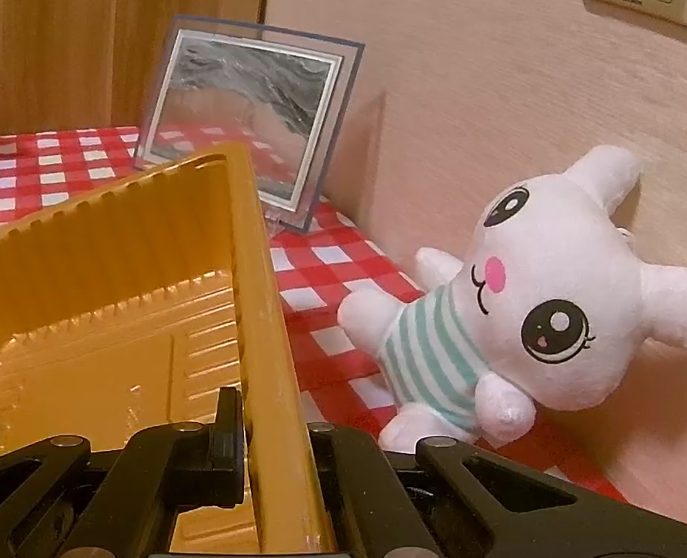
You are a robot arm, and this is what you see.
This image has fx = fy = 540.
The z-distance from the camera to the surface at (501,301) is 23 cm.
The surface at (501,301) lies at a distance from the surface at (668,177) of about 12 cm.
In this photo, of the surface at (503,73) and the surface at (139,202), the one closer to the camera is the surface at (139,202).
